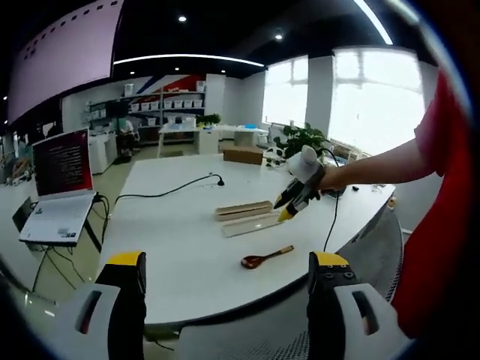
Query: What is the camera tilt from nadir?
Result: 66 degrees
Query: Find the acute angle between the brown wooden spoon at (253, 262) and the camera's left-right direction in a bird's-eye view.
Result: 19 degrees
